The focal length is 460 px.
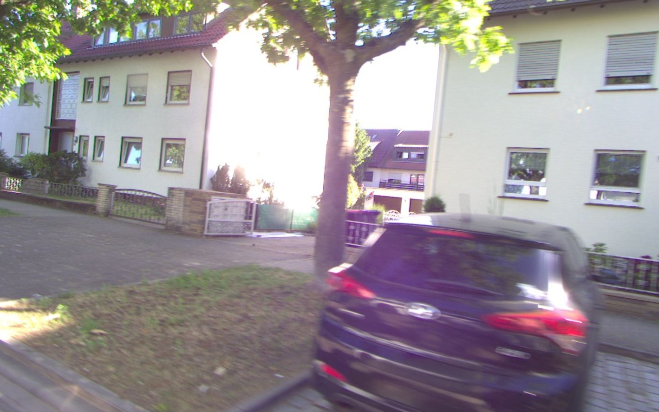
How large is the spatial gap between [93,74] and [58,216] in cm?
1278

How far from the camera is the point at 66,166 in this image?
898 inches

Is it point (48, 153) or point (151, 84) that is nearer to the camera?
point (151, 84)

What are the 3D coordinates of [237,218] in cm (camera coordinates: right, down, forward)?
(-260, 34, 1302)

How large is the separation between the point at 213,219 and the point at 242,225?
1126 mm

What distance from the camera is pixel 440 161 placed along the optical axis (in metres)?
13.6

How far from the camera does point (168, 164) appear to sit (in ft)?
67.8

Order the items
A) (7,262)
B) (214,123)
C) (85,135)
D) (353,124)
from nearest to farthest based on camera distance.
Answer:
(353,124), (7,262), (214,123), (85,135)

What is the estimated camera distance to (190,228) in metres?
12.1

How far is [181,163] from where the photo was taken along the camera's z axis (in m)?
20.3

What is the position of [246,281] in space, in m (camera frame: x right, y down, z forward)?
(-1.20, 1.05, 6.63)

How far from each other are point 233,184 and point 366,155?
41.8 m

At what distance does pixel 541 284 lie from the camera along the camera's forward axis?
2.52m

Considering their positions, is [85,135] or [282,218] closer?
[282,218]

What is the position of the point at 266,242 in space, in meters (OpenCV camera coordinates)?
(-1.70, 0.96, 12.49)

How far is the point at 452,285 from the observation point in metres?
2.53

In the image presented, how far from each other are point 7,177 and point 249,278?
17690 millimetres

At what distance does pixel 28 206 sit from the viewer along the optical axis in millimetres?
15248

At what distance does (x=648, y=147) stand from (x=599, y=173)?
3.84 ft

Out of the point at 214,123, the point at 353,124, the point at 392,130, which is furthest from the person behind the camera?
the point at 392,130

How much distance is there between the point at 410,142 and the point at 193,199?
51.5 metres

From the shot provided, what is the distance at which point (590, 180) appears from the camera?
11.5 meters
